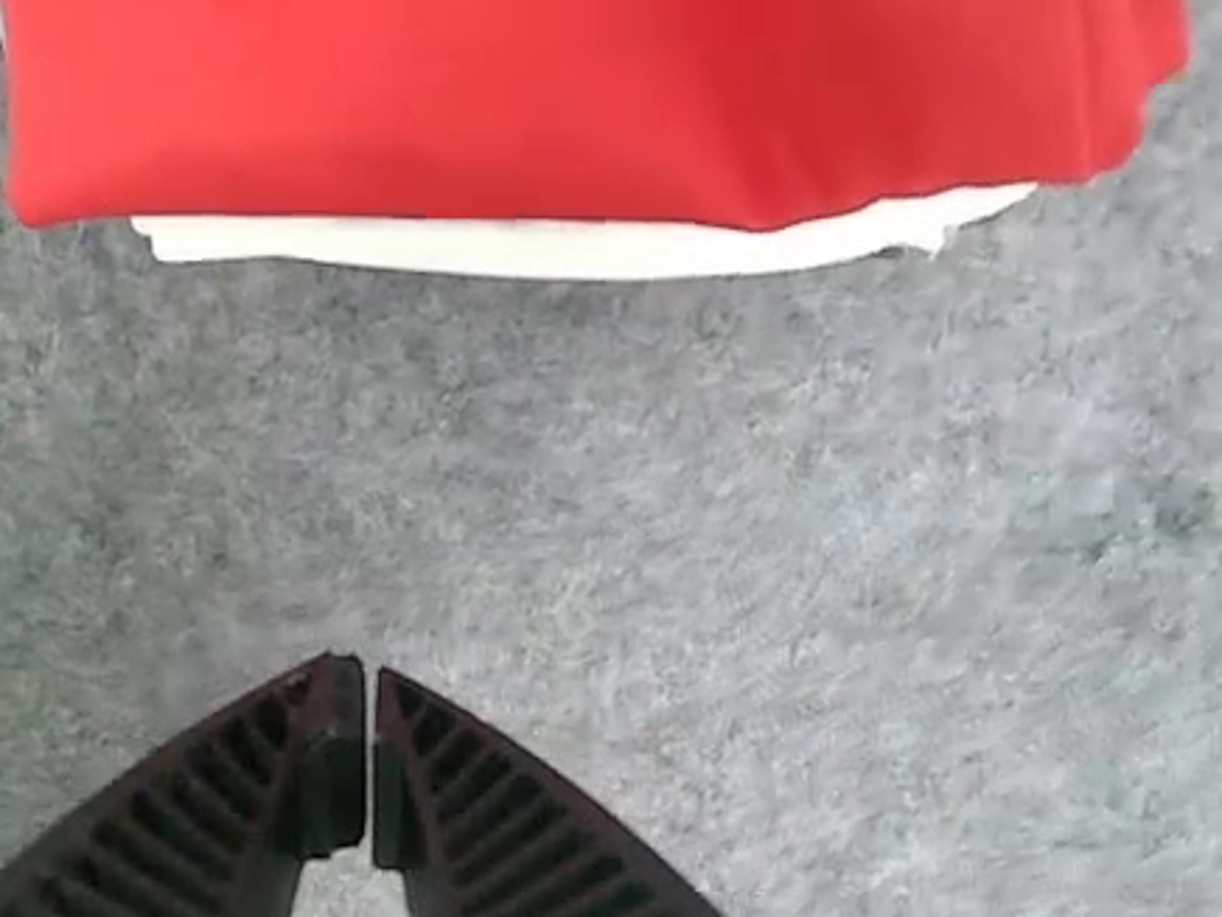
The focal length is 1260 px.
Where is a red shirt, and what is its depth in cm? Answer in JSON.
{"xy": [564, 15], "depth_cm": 15.4}
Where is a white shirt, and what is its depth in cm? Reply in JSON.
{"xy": [542, 248], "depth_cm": 19.4}
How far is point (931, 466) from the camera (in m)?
0.254
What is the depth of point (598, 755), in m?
0.264
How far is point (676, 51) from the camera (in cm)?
15.5
